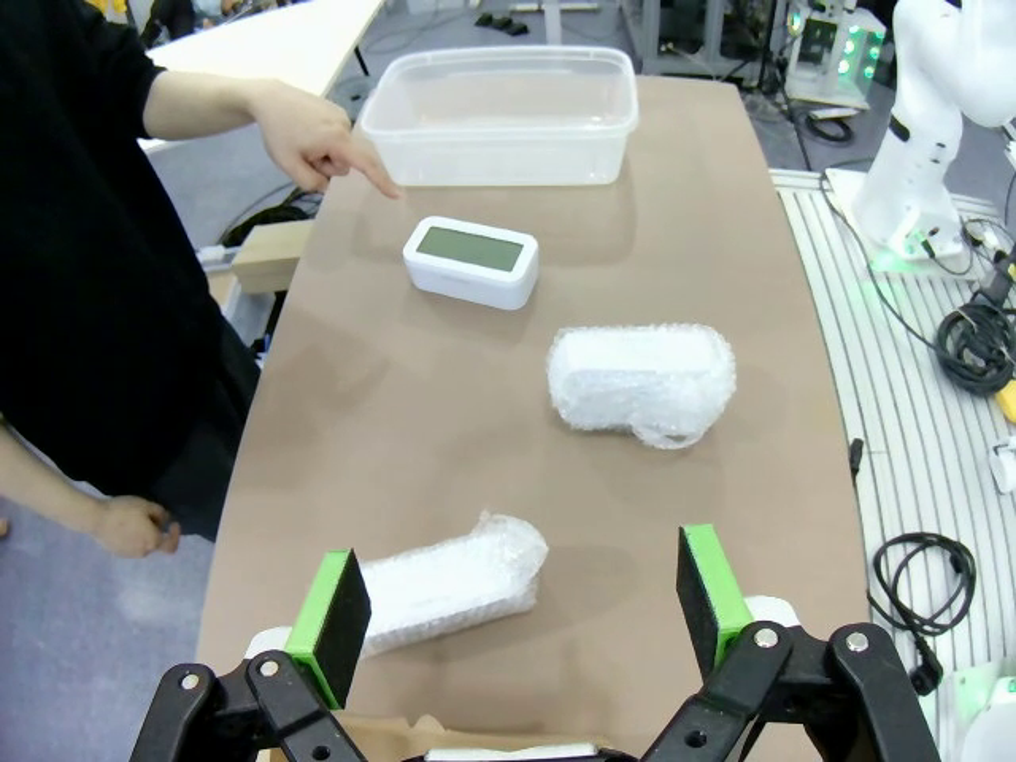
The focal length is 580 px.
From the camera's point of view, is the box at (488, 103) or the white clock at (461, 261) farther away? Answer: the box
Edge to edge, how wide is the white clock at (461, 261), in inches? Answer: 3.2 inches
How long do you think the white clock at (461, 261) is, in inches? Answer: 5.6 inches
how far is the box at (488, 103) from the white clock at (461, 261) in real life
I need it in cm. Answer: 34.2 centimetres
